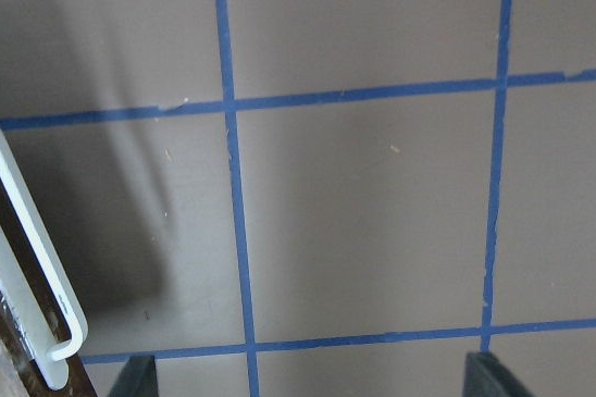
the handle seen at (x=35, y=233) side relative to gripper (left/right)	Left.
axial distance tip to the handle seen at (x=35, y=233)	16.1 centimeters.
